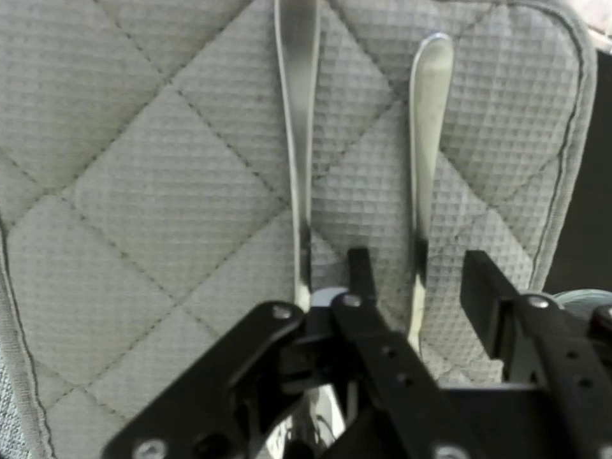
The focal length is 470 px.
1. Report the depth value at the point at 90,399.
About 17.9 cm
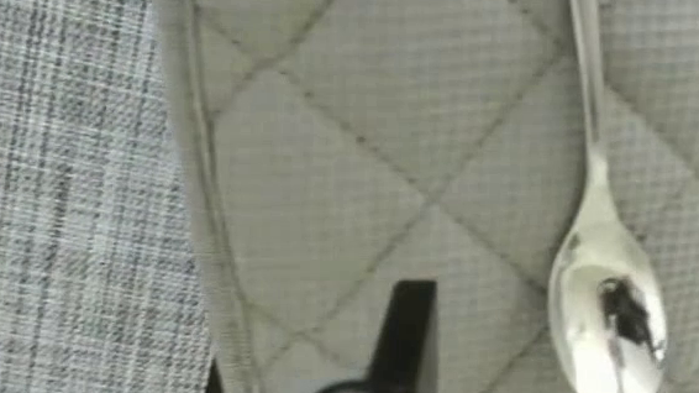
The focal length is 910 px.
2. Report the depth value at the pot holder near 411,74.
About 22.8 cm
